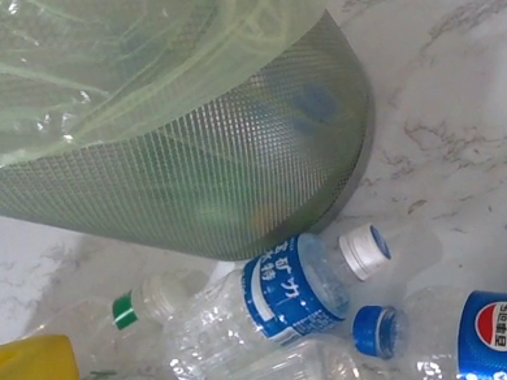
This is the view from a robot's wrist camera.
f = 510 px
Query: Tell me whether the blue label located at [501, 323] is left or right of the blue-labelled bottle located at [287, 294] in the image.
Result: right
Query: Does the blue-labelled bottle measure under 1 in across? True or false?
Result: False
